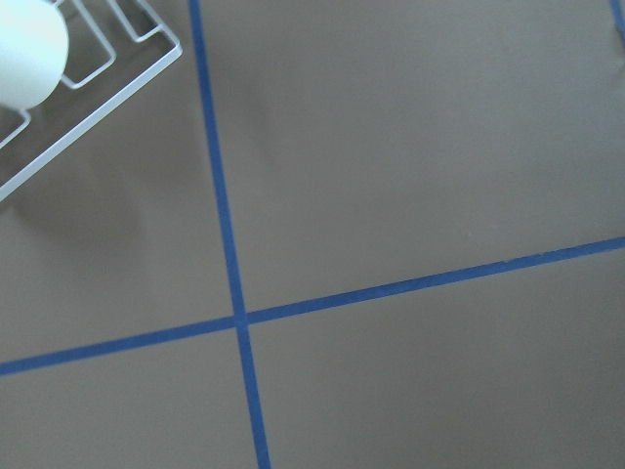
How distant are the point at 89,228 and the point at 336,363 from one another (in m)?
0.23

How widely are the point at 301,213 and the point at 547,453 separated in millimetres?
287

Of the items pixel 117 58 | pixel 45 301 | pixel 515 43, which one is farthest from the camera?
pixel 515 43

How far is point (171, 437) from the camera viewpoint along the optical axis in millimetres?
361

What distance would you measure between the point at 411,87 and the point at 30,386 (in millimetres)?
407

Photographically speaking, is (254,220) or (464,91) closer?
(254,220)

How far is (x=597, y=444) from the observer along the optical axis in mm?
380

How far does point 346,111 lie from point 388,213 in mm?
99

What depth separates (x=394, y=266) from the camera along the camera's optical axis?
0.39 m

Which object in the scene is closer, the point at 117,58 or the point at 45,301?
the point at 45,301

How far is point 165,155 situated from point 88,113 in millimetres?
75

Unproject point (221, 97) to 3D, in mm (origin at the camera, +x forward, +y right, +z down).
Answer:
(401, -81, -123)

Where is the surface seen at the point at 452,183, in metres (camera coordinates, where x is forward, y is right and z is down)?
(0.403, 0.124, -0.048)

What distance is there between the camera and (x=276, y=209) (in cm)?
39.0

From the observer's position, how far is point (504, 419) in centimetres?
37.8

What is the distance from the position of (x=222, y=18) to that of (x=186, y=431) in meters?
0.36

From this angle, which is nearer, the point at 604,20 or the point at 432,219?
the point at 432,219

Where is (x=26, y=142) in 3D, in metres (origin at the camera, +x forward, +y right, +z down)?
(0.383, -0.242, -0.080)

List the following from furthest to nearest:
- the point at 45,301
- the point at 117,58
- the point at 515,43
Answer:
the point at 515,43 > the point at 117,58 > the point at 45,301

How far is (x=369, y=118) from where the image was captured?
0.41m

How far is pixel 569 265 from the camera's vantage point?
399 mm

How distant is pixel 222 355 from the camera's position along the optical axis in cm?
37.1

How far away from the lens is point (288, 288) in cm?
38.2
